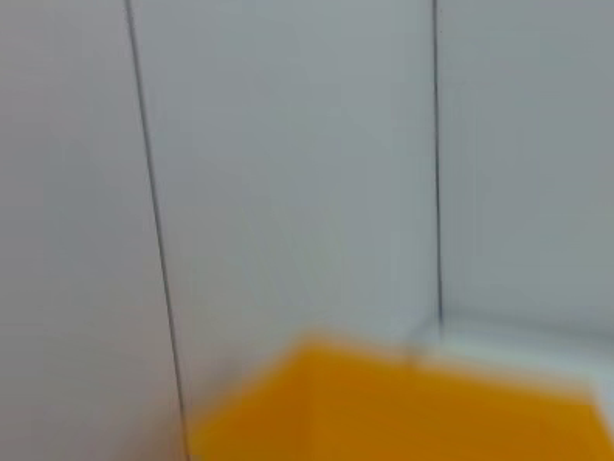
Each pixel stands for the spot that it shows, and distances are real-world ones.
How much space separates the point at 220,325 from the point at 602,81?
0.407 meters

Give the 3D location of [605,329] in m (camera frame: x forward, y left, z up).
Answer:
(0.880, -0.268, -0.091)

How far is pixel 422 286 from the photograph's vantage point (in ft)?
3.010

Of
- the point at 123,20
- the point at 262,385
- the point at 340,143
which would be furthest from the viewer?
the point at 340,143

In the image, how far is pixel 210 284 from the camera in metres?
0.615

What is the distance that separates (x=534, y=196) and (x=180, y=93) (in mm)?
421

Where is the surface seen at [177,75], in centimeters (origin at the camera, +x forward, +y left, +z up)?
(56.8, 7.8, 9.3)

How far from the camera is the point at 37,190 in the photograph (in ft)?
1.566

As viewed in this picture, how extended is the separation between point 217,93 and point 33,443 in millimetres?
247

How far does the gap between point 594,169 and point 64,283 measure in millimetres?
521

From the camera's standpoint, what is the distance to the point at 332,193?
29.52 inches

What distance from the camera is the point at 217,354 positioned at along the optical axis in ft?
2.061

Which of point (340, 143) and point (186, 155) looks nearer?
point (186, 155)

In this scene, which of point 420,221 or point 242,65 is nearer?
point 242,65

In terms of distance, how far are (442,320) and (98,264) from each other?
20.17 inches

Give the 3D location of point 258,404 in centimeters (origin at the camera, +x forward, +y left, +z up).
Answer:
(58.8, 3.0, -10.9)

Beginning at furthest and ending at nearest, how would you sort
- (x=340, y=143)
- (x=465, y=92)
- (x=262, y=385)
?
(x=465, y=92) → (x=340, y=143) → (x=262, y=385)

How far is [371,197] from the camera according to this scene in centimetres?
80.8

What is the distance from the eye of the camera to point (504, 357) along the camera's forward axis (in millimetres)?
932

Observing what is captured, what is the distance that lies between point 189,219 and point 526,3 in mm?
401

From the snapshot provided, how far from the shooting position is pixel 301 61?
2.269 ft

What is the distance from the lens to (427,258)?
919mm

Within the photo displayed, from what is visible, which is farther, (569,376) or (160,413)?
(569,376)
